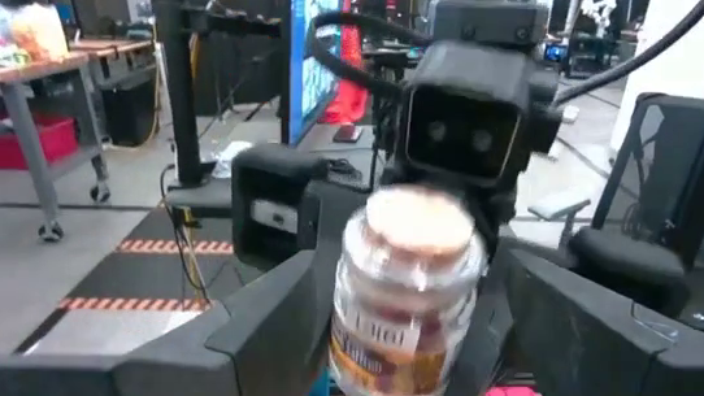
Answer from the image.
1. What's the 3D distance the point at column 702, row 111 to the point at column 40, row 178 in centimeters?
The distance is about 325 cm.
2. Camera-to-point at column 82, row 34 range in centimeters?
Somewhere near 466 cm.
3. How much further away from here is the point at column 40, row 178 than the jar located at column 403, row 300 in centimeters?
The point at column 40, row 178 is farther by 247 cm.
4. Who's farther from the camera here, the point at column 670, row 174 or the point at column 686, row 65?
The farther one is the point at column 686, row 65.
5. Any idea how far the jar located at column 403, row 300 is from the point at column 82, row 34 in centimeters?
They're about 570 cm apart.
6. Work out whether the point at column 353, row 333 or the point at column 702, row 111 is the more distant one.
The point at column 702, row 111 is more distant.
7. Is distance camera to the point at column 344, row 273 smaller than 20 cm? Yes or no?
yes
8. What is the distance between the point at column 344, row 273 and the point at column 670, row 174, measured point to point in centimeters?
Somewhere around 166 cm.
